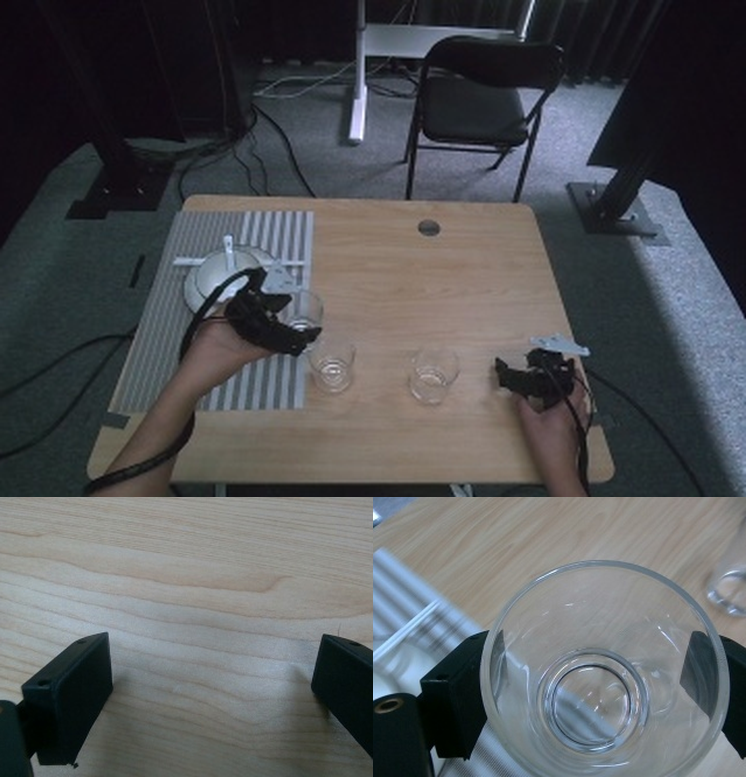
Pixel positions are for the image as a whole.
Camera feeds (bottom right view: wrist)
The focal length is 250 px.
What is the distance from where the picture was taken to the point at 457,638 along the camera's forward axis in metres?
0.295

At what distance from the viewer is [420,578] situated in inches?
13.38

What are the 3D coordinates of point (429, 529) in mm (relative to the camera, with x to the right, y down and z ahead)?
(-188, -156, 375)

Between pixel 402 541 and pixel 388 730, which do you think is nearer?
pixel 388 730

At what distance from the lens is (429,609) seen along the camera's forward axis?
1.038 ft

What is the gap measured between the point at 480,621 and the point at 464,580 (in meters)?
0.067

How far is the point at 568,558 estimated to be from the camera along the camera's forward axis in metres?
0.324

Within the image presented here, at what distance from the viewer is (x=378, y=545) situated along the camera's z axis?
0.374 metres

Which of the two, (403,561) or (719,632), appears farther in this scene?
(403,561)

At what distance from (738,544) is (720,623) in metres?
0.085

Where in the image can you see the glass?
[605, 672]

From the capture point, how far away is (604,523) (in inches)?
13.39

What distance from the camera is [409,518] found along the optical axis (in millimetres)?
389

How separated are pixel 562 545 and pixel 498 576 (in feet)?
0.305

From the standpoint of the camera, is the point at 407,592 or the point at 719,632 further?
the point at 407,592

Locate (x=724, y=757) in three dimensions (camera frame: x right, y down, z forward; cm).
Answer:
(14.6, 10.7, 21.5)

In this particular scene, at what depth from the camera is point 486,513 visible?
37.3 centimetres

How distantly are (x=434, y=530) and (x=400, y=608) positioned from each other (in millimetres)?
130
